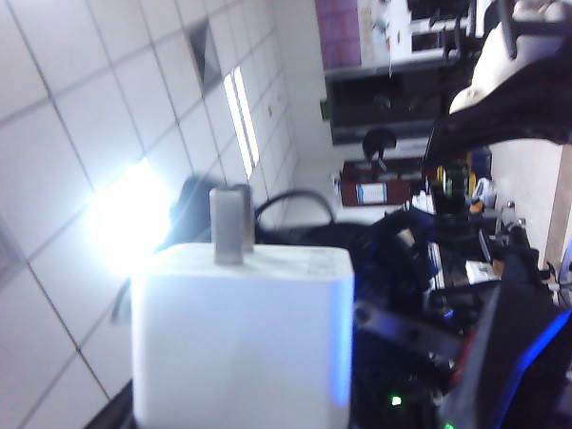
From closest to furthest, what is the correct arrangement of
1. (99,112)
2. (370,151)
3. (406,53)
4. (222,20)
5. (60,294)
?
(370,151)
(60,294)
(99,112)
(222,20)
(406,53)

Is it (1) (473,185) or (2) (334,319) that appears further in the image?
(1) (473,185)

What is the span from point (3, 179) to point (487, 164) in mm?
4478

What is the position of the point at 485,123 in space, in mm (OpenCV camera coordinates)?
(781, -357, 1696)

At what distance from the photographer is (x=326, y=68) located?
20.253 ft

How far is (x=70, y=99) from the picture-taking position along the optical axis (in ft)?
8.081

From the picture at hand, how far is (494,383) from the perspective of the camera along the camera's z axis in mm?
143

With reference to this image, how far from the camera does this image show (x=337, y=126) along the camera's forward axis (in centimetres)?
629.4

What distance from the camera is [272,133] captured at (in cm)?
585.1

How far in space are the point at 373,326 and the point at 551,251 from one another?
11.042 feet

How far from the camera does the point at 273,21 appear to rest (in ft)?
19.979

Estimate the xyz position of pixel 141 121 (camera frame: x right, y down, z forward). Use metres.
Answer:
(-1.030, -0.665, 3.086)

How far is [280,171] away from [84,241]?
3.841 metres

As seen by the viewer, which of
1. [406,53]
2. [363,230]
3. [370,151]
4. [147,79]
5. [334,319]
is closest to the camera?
[334,319]

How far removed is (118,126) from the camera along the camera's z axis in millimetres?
2853

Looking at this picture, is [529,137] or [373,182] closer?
[529,137]

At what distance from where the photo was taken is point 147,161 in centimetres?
314.5

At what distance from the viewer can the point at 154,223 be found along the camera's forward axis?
319.6cm

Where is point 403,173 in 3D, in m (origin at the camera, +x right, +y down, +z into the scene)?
(1.550, -0.542, 5.728)

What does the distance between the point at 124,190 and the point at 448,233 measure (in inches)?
97.58

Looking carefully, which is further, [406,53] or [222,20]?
[406,53]

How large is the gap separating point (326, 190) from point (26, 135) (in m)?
4.664

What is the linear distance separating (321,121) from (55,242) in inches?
187.11
